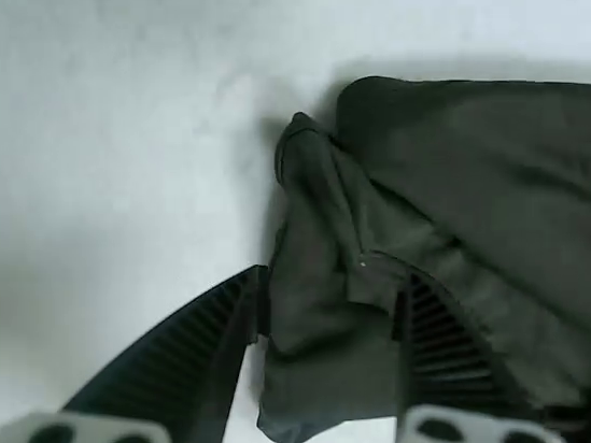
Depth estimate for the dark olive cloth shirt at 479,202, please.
About 0.220 metres
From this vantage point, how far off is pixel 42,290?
About 0.229 metres
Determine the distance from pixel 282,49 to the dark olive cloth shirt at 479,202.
About 0.112 metres
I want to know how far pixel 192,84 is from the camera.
About 0.214 metres
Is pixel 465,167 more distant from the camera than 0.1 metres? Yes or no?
Yes
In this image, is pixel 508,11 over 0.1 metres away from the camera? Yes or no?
Yes
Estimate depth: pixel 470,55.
About 0.217 metres
